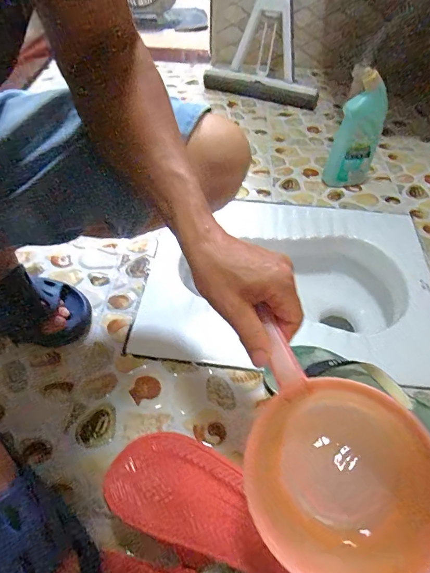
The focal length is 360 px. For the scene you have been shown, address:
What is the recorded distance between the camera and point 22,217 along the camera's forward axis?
1.307ft

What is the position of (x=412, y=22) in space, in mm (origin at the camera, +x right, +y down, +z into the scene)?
(575, -772, 1062)

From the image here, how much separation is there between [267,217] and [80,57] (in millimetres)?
520

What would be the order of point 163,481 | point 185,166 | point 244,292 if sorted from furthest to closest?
point 163,481, point 185,166, point 244,292

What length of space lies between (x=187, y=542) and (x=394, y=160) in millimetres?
987

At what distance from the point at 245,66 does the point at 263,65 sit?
0.06 metres

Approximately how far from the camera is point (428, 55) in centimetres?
106.4

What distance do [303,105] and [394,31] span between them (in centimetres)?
33.2

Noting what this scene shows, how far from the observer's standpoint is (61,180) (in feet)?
1.33

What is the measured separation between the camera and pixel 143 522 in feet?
1.14

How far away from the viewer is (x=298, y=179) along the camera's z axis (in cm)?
88.3

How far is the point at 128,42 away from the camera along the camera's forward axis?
1.135ft

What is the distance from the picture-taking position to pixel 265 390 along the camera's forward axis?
0.52 metres

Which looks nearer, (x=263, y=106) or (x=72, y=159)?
(x=72, y=159)

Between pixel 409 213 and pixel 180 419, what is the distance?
0.66m

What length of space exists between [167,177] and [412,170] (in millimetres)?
832

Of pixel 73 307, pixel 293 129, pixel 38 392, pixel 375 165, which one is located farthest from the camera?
pixel 293 129

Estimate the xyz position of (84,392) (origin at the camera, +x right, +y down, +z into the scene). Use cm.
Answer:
(-18.5, 15.1, 51.4)

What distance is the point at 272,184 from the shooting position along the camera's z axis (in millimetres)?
876

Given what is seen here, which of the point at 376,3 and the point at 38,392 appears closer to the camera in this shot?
the point at 38,392

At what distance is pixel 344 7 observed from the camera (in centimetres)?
121.1

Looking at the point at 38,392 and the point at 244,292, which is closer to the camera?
the point at 244,292

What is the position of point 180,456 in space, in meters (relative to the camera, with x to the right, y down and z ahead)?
(-0.038, 0.188, 0.399)
